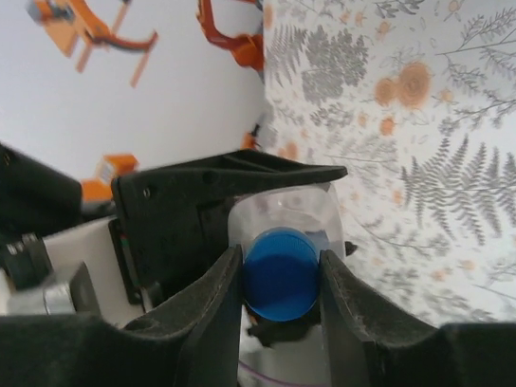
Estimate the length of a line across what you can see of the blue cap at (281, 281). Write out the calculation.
True span ≈ 3.5 cm
Opposite edges: (281, 229), (281, 322)
Span in the image = 322 - 229 = 93 px
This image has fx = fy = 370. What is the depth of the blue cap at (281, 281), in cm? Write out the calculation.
Distance = focal length × true span / span in the image = 370 × 3.5 / 93 = 13.9 cm
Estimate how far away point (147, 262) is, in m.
0.198
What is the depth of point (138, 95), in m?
0.655
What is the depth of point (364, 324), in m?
0.076
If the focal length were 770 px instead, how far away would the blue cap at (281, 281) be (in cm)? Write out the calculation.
Distance = focal length × true span / span in the image = 770 × 3.5 / 93 = 29.0 cm
